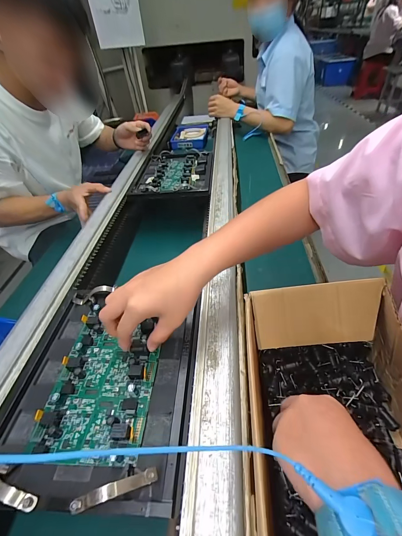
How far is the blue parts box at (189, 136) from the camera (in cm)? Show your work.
Opposite edges: (171, 137), (207, 137)
True size: about 16.7 cm
Size in the image = 207 - 171 = 36 px
Focal length: about 260 px
Distance from the camera = focal length * true size / size in the image = 260 * 16.7 / 36 = 120.6 cm
